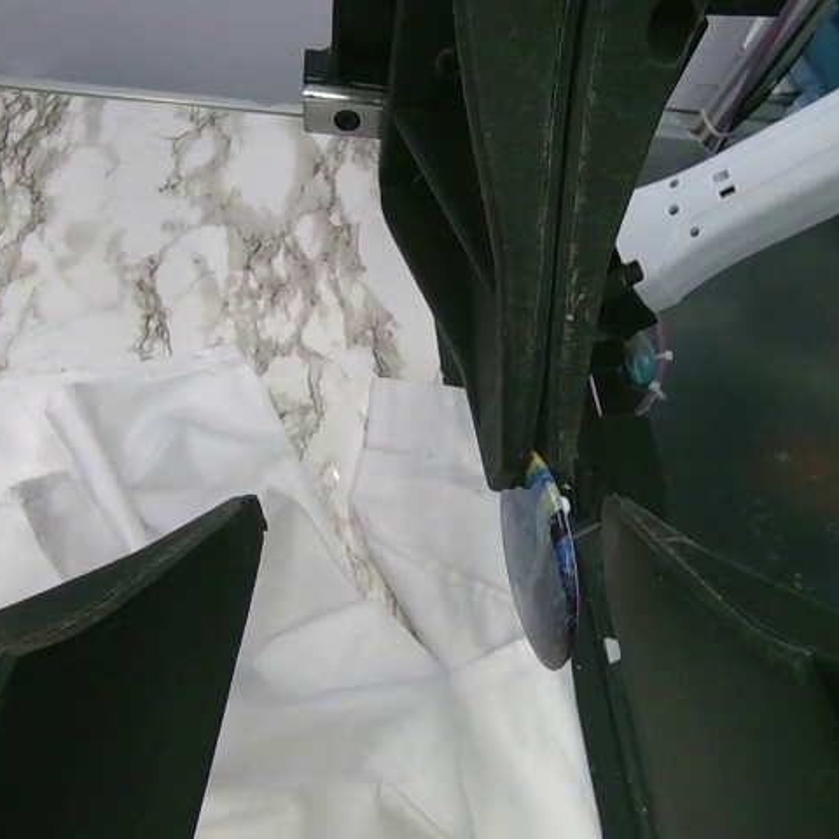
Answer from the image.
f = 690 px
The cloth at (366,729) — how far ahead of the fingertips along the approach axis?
1.9cm.
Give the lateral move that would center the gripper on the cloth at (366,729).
3.8cm left.
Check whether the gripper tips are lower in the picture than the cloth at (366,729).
No.
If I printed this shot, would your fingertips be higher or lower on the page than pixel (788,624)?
Higher.
